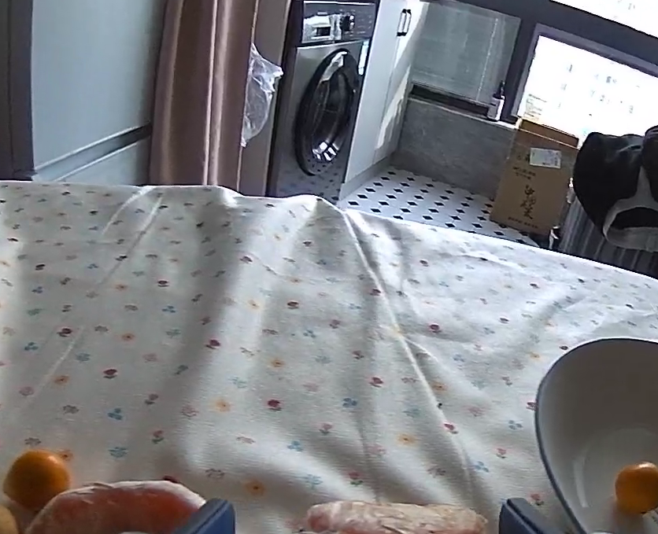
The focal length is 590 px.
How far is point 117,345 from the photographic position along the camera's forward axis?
0.983 feet

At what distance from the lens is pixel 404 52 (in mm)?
2430

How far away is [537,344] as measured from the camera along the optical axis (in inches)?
14.26

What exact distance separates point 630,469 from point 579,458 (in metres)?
0.028

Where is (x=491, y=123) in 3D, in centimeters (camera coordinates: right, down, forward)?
(73.1, -67.9, 258.5)

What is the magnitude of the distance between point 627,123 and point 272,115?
1.793m

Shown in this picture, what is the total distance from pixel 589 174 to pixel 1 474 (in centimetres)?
118.0

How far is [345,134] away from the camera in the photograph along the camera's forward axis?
6.813 feet

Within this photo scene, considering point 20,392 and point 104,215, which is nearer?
point 20,392

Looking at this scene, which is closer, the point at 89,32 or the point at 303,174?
the point at 89,32

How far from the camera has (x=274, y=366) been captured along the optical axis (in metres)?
0.305

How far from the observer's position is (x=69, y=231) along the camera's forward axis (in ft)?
1.326

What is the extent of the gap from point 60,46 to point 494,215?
1972 mm

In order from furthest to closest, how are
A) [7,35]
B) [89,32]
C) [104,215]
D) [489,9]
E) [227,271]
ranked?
1. [489,9]
2. [89,32]
3. [7,35]
4. [104,215]
5. [227,271]

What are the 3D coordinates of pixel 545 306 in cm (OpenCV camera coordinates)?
(15.8, 2.6, 41.0)

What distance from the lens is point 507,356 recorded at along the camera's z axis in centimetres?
34.5

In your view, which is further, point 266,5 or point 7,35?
point 266,5

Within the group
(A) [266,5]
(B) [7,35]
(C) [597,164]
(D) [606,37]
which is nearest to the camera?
(B) [7,35]

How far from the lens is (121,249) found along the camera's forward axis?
0.390m

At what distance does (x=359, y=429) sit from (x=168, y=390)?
0.311ft

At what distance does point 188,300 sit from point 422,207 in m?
2.185

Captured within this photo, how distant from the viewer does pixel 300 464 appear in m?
0.246

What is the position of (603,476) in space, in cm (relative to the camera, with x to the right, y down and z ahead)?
(13.7, 10.1, 25.5)
